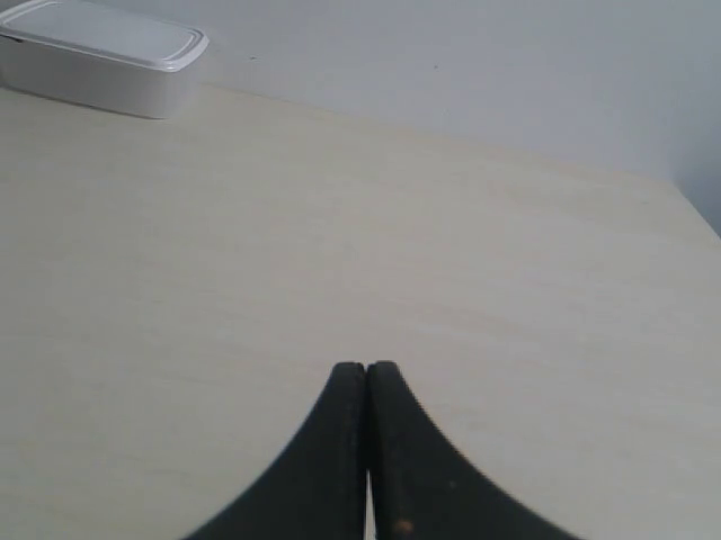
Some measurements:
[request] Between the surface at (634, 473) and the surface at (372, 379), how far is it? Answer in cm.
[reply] 30.3 cm
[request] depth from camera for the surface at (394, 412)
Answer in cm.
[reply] 9.3 cm
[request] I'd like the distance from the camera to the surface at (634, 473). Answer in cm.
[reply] 33.6 cm
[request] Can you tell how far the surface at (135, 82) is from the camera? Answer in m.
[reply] 0.534 m
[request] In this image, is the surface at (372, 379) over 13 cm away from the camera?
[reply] no
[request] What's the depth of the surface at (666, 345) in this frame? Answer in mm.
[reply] 443 mm
